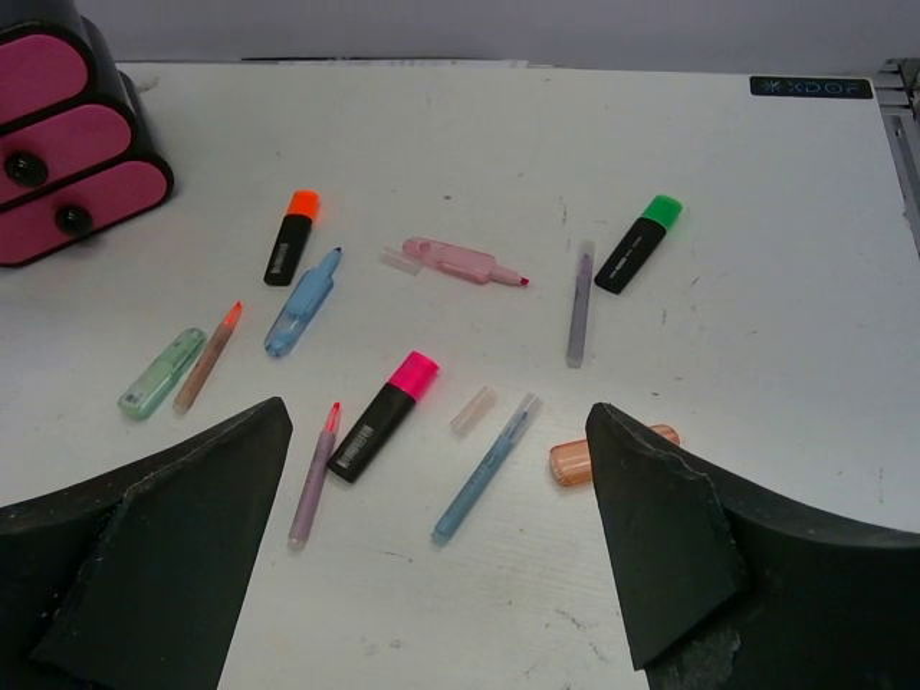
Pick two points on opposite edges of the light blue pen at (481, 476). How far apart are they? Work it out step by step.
Physical span ≈ 12.3 cm
Edge pixels: (435, 543), (537, 396)
Apparent span = √((537 - 435)² + (543 - 396)²) = 179 px
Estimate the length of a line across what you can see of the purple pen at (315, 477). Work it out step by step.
Physical span ≈ 10.7 cm
Edge pixels: (294, 550), (338, 403)
Apparent span = √((338 - 294)² + (550 - 403)²) = 153 px
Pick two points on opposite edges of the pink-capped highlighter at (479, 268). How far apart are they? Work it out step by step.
Physical span ≈ 11.7 cm
Edge pixels: (402, 246), (528, 282)
Apparent span = √((528 - 402)² + (282 - 246)²) = 131 px
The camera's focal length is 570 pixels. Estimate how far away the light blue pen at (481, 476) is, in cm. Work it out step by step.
Depth = focal length × physical span / apparent span = 570 × 12.3 / 179 = 39.2 cm
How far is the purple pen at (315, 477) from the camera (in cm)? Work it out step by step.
Depth = focal length × physical span / apparent span = 570 × 10.7 / 153 = 39.9 cm
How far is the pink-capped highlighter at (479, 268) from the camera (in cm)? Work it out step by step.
Depth = focal length × physical span / apparent span = 570 × 11.7 / 131 = 50.9 cm
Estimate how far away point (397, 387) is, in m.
0.408
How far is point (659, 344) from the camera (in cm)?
41.8
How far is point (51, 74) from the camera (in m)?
0.453
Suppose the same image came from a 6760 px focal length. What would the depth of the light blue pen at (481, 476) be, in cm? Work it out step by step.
Depth = focal length × physical span / apparent span = 6760 × 12.3 / 179 = 464.5 cm
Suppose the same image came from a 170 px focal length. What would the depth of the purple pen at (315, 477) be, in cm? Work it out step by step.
Depth = focal length × physical span / apparent span = 170 × 10.7 / 153 = 11.9 cm
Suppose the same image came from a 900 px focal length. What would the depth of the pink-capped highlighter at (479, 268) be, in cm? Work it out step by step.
Depth = focal length × physical span / apparent span = 900 × 11.7 / 131 = 80.4 cm
